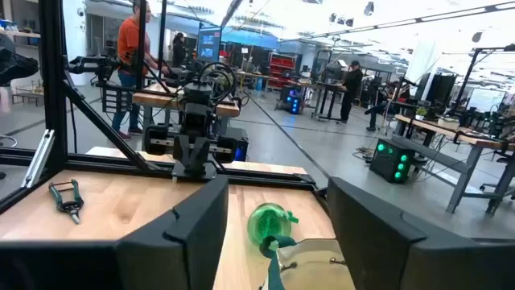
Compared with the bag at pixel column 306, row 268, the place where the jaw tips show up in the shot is higher.
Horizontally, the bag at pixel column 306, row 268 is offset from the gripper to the right.
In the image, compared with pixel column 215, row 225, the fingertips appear higher.
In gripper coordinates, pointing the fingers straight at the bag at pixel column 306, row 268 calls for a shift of 5.6 cm to the right and 21.7 cm down.
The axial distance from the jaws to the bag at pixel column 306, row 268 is 16.5 cm.
